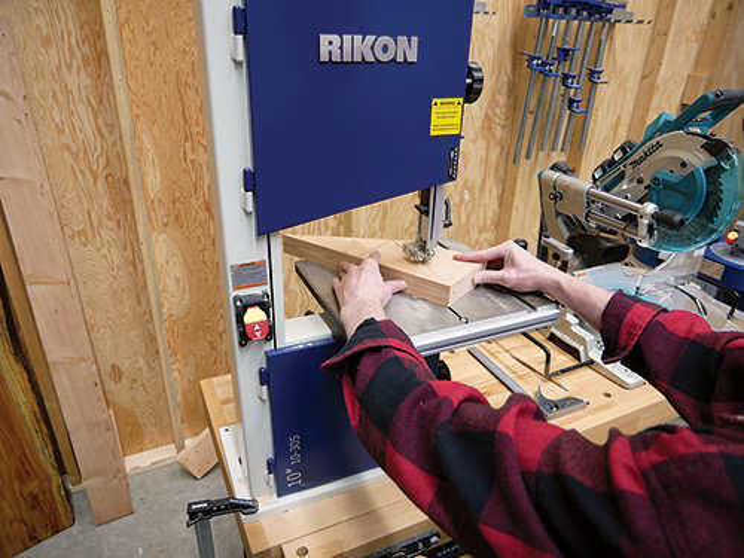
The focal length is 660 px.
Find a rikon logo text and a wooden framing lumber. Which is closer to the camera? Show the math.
Rikon logo text: at (368, 48), depth ≈ 76.9 cm
Wooden framing lumber: at (392, 264), depth ≈ 100.5 cm
Depths: 76.9 < 100.5
Closer to the camera: rikon logo text
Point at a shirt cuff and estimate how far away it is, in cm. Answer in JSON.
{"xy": [369, 341], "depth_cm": 73.3}
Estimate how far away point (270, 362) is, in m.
0.866
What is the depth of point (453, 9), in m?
0.812
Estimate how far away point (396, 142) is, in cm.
84.4
